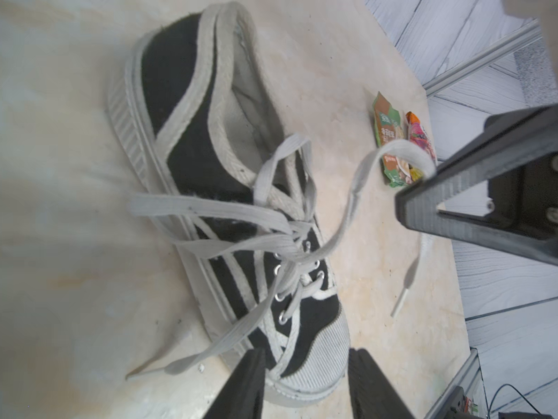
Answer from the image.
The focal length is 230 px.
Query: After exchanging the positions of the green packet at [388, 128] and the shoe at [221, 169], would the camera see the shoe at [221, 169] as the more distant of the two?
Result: Yes
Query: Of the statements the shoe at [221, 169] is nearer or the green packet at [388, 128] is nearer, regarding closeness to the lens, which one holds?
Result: The shoe is nearer
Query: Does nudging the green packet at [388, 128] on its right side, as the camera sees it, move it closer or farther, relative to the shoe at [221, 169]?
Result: Closer
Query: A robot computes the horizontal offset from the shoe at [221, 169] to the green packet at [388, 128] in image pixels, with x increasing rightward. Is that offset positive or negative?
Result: Positive
